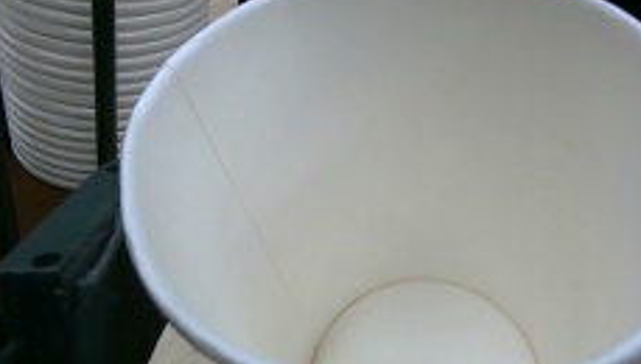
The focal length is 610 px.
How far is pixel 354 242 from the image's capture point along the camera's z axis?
12.8 centimetres

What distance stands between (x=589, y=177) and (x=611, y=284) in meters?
0.015

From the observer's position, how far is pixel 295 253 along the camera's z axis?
0.116 meters

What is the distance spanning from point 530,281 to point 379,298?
0.042m

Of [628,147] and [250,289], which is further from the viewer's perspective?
[250,289]

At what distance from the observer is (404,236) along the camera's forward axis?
0.424 ft

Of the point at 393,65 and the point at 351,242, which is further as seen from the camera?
the point at 351,242

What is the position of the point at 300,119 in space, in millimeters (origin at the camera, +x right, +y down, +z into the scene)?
(-3, -10, 98)

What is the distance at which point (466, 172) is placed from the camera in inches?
4.26

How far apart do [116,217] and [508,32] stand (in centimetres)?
6.0

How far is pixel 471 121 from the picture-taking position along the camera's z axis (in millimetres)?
99

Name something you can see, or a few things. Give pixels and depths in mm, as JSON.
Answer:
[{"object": "paper cup", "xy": [424, 225], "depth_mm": 125}]

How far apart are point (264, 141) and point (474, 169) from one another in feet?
0.124

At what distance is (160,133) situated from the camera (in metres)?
0.079

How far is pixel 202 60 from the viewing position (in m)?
0.083

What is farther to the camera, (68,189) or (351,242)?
(68,189)

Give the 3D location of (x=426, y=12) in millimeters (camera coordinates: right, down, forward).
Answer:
(16, -26, 91)

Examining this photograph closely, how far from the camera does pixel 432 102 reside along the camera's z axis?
0.099 metres
